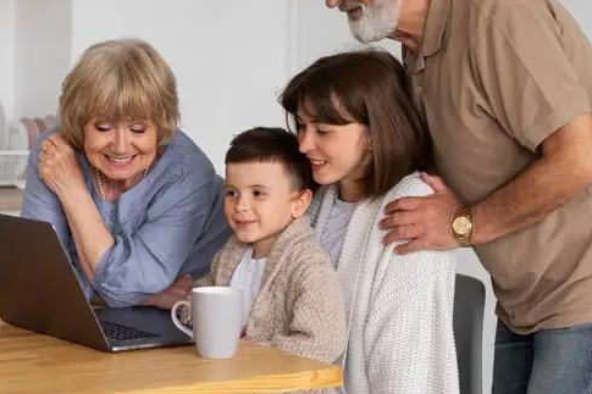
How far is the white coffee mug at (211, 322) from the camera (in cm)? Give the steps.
Endpoints: (207, 286), (207, 359)
Actual size ≈ 11.5 cm
Size in pixels = 359 − 286 = 73 px
Focal length ≈ 1370 px
Distance from the camera = focal length × actual size ÷ size in pixels = 1370 × 11.5 ÷ 73 = 215.8 cm
